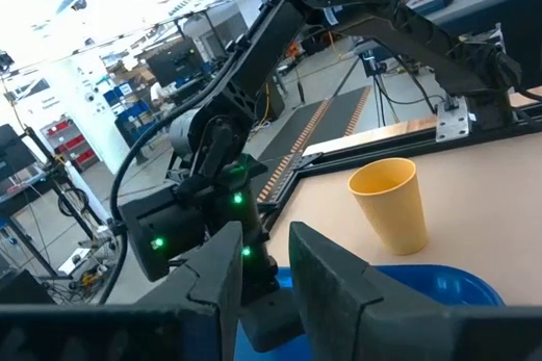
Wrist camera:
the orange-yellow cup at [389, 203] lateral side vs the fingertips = Right.
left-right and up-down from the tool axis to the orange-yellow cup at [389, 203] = Right by 17.2 cm, down by 10.9 cm.
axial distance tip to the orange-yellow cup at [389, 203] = 26.8 cm.
